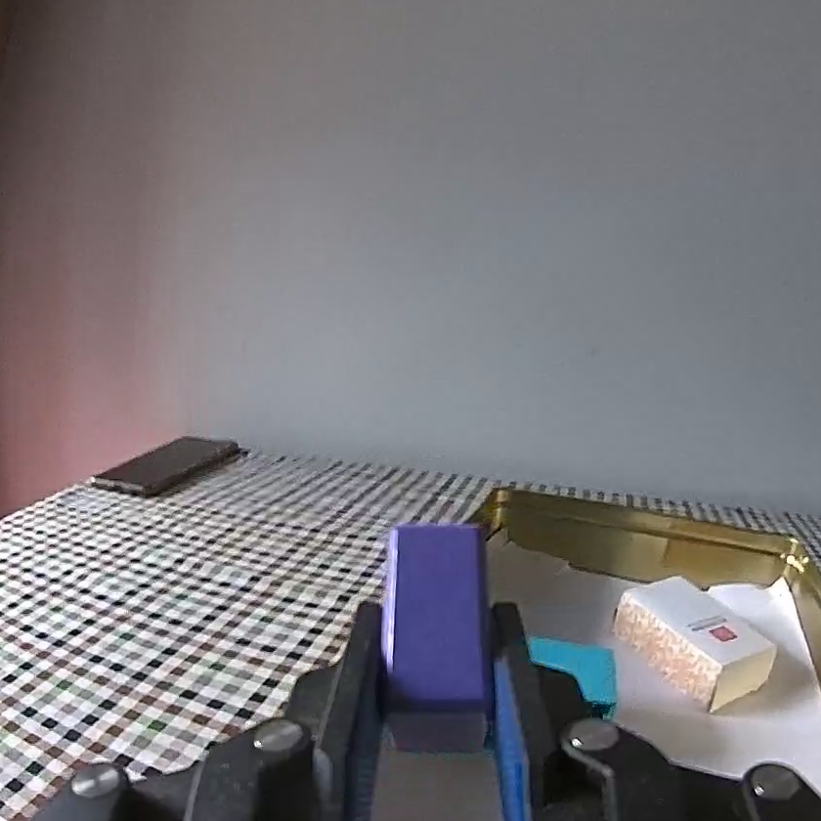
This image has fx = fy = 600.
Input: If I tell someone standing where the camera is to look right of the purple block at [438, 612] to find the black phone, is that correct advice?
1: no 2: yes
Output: 1
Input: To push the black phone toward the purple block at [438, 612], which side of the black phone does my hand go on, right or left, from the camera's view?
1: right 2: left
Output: 2
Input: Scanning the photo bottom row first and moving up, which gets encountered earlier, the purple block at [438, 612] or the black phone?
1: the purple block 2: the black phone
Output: 1
